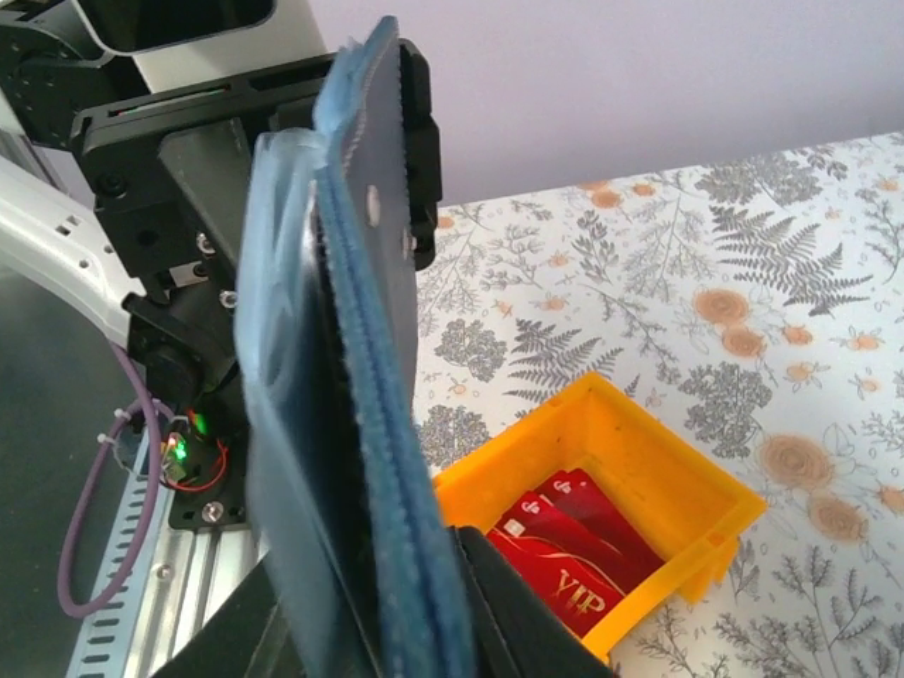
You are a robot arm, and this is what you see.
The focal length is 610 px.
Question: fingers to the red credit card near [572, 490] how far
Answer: Around 323 millimetres

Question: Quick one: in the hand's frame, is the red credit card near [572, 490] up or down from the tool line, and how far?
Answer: 179 millimetres down

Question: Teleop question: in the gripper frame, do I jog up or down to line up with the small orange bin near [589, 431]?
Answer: Down

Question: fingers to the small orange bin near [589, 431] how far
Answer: Around 329 millimetres

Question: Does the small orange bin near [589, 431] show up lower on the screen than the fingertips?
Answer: No

